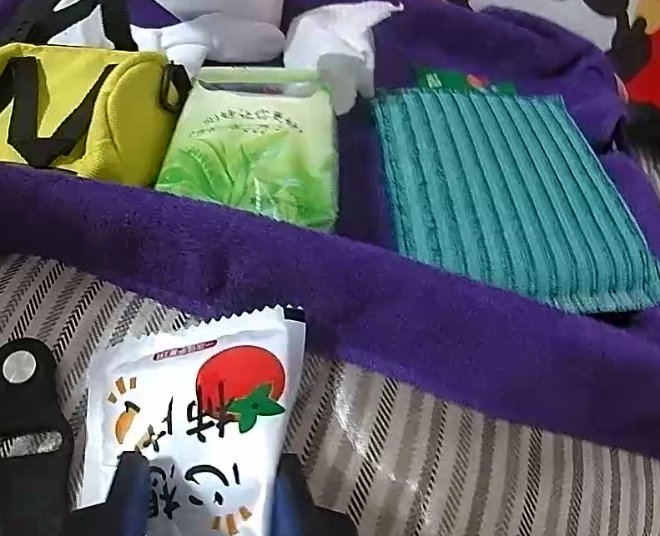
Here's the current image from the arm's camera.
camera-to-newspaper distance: not visible
the black strap at (19, 438) distance to camera: 11.4 centimeters
camera depth of the purple towel at (282, 288): 13.1 centimeters
the white snack packet at (190, 413) ↔ the spot at (288, 309) distance: 3.6 centimeters
the spot at (11, 21) depth value: 20.4 centimeters
